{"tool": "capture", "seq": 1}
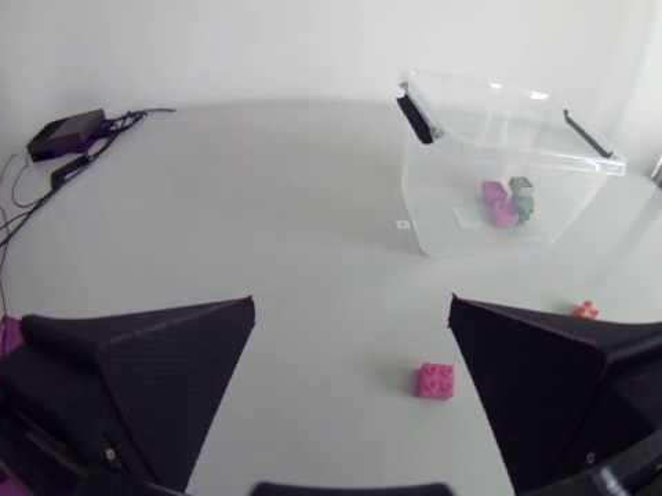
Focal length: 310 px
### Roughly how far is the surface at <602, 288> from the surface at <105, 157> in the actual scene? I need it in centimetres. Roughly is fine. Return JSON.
{"answer_cm": 94}

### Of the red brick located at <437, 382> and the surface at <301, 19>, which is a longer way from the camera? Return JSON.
{"answer": "surface at <301, 19>"}

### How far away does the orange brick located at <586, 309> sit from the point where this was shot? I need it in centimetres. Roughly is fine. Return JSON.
{"answer_cm": 30}

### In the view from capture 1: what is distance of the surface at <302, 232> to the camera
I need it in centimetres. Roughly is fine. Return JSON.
{"answer_cm": 40}

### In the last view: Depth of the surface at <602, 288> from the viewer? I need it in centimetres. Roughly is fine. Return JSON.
{"answer_cm": 34}

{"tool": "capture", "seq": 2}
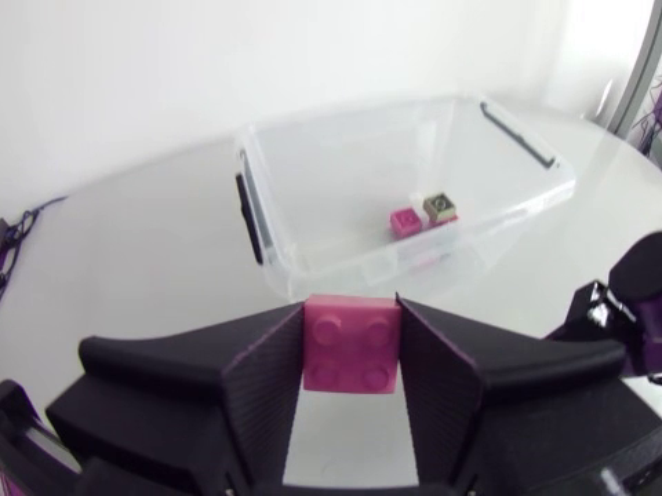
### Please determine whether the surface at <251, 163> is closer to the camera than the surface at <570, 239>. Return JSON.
{"answer": true}

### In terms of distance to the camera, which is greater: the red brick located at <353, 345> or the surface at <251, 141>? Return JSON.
{"answer": "surface at <251, 141>"}

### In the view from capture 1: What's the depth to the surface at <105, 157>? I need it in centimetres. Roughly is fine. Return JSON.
{"answer_cm": 52}

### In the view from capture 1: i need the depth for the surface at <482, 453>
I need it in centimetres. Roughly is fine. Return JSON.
{"answer_cm": 22}

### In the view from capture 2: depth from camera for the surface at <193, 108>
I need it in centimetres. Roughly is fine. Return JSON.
{"answer_cm": 50}

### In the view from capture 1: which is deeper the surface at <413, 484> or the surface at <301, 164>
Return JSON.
{"answer": "surface at <301, 164>"}

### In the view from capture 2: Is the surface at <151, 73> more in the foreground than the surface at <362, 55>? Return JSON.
{"answer": true}

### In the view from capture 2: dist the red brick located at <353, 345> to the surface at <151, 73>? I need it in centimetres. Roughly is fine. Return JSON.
{"answer_cm": 56}

